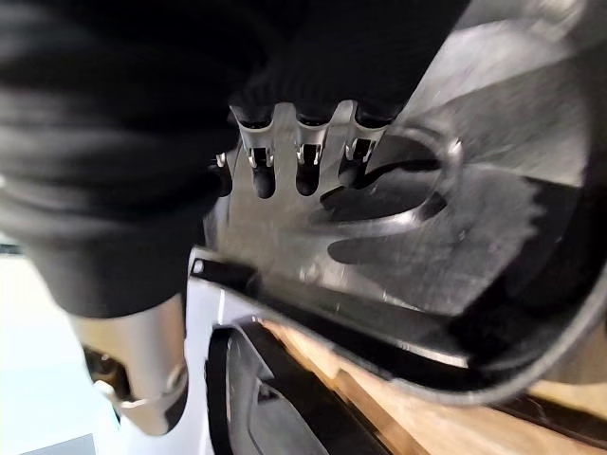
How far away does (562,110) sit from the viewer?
112 mm

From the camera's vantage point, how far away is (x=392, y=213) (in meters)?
0.16

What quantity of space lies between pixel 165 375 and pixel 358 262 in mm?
122

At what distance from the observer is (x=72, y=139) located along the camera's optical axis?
46 millimetres

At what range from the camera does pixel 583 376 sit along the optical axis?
109 mm

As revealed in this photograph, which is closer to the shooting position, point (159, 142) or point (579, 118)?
point (159, 142)

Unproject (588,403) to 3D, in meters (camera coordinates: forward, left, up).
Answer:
(0.108, -0.110, -0.059)

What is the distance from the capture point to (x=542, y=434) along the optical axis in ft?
0.38

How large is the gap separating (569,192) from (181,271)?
0.452 ft

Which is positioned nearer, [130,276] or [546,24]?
[130,276]

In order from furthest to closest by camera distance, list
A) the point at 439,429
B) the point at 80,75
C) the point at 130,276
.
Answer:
the point at 439,429 → the point at 130,276 → the point at 80,75

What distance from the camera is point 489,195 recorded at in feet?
0.42

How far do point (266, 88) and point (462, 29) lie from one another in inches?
4.64

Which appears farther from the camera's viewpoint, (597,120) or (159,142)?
(597,120)

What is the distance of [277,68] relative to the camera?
0.07 meters

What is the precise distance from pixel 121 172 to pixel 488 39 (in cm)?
15.6

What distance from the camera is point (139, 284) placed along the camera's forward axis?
0.06 meters

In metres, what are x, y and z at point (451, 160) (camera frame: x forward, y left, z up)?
(0.141, -0.076, 0.038)

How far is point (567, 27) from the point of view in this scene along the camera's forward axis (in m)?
0.11

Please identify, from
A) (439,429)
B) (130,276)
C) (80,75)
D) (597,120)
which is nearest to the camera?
(80,75)

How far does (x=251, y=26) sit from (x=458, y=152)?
0.12 m

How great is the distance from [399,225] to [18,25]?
0.15 m

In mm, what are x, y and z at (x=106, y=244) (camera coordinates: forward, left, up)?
(54, 33, 0)
